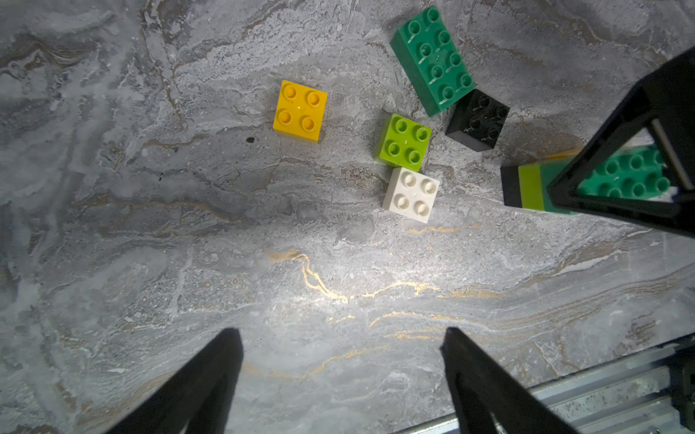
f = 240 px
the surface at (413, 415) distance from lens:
0.22 m
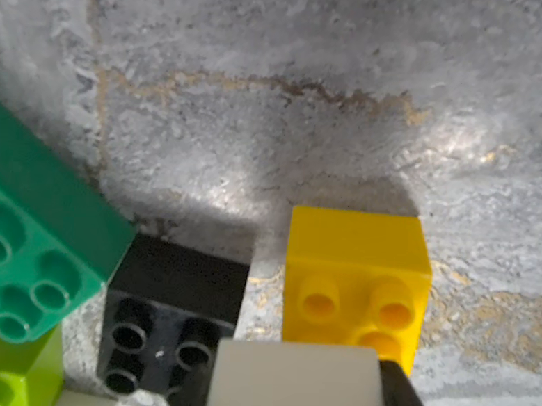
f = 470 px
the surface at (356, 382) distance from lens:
0.09 m
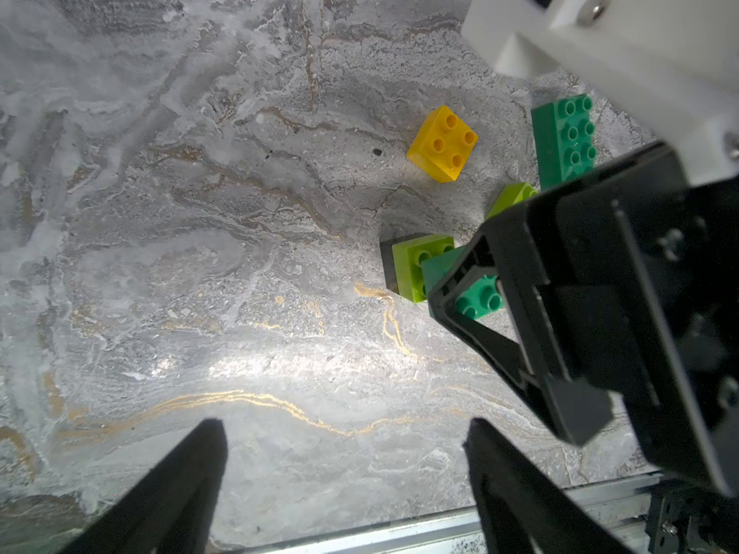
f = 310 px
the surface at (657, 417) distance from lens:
0.08 m
